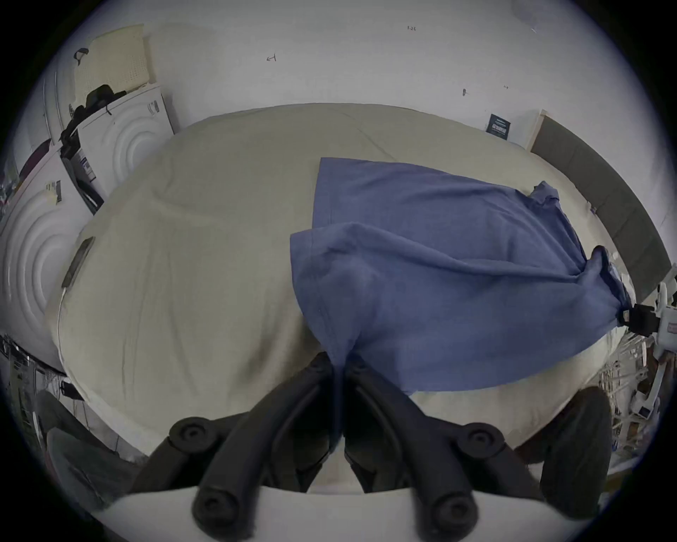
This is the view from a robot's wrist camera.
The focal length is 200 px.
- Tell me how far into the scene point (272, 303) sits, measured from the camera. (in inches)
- It's roughly 6.5 inches from the lens.
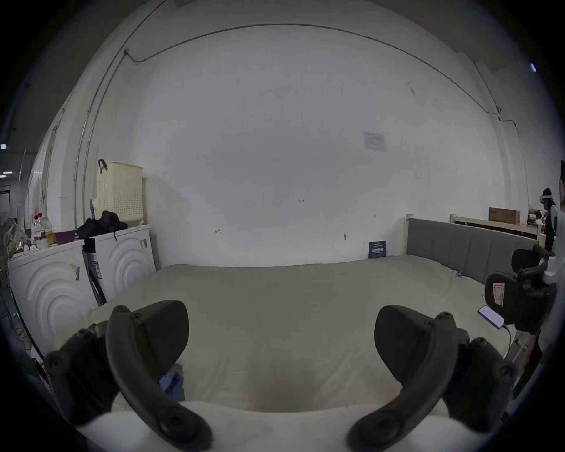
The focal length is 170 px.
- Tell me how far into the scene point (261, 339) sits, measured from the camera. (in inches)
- It's roughly 18.2 inches from the lens.
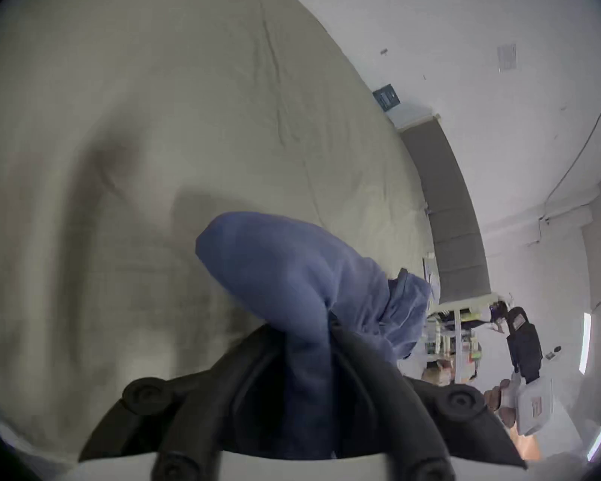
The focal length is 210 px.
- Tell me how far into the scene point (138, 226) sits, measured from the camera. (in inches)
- It's roughly 3.8 inches from the lens.
